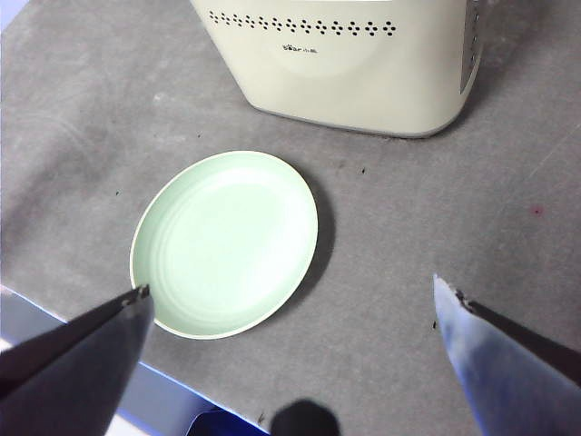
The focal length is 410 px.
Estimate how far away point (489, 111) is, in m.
0.406
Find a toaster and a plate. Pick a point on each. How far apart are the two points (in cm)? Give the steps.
Toaster: at (388, 67), depth: about 32.6 cm
Plate: at (224, 240), depth: about 41.5 cm
Difference across the image: about 20.4 cm
Depth difference = 41.5 - 32.6 = 8.9 cm
Distance = sqrt(difference across the image^2 + depth difference^2) = sqrt(20.4^2 + 8.9^2) = 22.3 cm
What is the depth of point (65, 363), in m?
0.085
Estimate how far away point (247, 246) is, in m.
0.404
